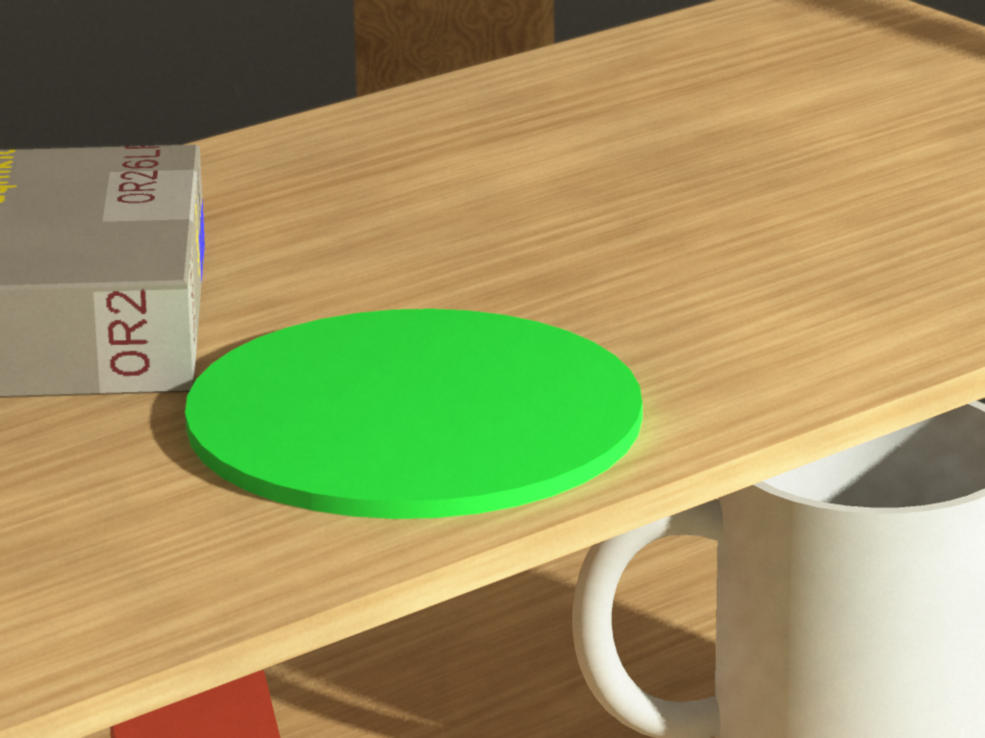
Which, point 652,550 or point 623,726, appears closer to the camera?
point 623,726

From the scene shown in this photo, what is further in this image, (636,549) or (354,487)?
(636,549)

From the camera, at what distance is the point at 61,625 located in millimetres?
657

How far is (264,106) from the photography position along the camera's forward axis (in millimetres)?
3622

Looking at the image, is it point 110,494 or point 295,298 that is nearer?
point 110,494

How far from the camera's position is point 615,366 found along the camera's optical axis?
2.464ft

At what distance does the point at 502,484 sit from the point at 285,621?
0.210 ft

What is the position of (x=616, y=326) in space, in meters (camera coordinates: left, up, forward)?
(-0.028, 0.010, 0.781)

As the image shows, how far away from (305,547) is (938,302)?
18.1 centimetres

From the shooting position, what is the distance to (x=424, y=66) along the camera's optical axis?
11.536ft

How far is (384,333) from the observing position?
768 mm

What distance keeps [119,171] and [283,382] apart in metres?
0.083

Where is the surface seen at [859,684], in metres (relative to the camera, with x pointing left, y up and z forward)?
(-0.089, -0.076, 0.844)

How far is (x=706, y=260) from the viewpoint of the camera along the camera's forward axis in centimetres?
81.5

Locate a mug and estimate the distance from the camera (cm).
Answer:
[826,597], 83.7 cm

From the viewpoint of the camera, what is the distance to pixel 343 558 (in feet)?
2.230

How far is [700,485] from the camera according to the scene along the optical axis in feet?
2.342

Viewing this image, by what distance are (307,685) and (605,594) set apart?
122 mm
